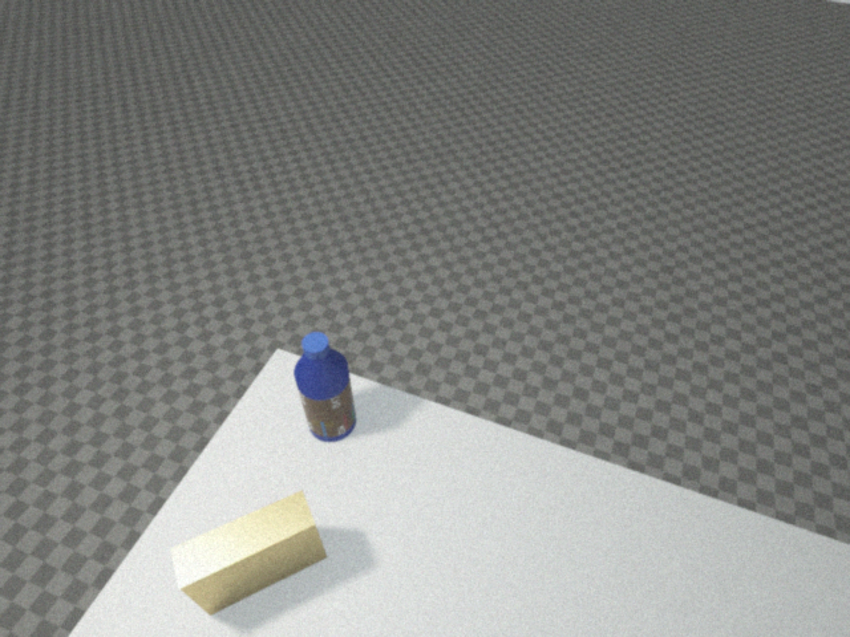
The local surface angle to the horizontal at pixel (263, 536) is 0°.
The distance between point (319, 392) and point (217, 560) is 203 mm.
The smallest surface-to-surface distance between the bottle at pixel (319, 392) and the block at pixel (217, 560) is 112 mm.
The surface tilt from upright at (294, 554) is 0°.
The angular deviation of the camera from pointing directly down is 41°.
